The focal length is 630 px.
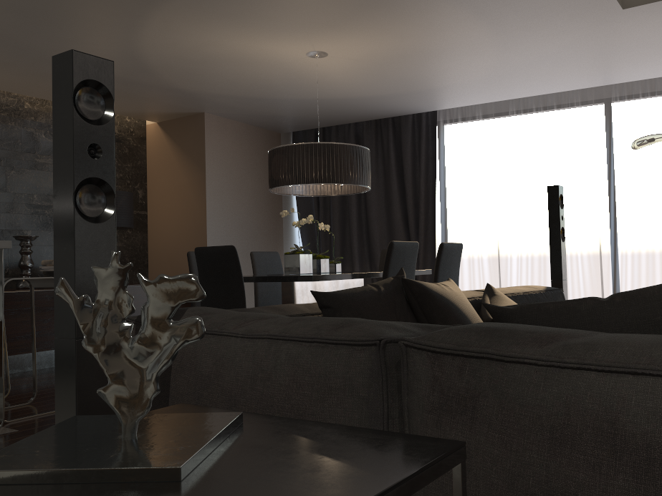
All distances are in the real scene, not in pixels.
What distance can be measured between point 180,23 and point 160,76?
1272mm

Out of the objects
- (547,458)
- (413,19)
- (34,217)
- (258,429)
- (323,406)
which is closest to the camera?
(547,458)

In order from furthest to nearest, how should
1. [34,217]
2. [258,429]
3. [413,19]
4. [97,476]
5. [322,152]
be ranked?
[34,217], [322,152], [413,19], [258,429], [97,476]

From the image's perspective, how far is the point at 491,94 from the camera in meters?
6.24

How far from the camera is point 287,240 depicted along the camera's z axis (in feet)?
26.4

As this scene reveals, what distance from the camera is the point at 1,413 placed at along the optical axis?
3524mm

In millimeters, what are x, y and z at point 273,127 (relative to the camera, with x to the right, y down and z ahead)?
(-683, -1454, 7638)

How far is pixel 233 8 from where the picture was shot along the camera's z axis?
4127 mm

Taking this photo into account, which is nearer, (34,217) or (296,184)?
(296,184)

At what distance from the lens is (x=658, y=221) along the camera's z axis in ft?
20.0

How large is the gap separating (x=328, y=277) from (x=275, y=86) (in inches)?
98.7

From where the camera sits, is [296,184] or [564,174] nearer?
[296,184]

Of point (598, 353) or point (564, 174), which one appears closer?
point (598, 353)

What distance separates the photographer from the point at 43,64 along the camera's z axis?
17.3ft

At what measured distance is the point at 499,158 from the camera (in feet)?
22.8

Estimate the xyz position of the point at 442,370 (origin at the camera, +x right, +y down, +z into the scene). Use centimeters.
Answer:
(19, 21, 108)

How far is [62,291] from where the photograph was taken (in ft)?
3.14

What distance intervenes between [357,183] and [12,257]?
141 inches

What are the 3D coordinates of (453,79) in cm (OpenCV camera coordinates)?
(112, -155, 569)

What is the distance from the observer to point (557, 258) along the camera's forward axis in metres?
3.73

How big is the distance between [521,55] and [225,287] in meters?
3.04

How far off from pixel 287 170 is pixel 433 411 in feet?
12.2

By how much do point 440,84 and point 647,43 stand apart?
183cm
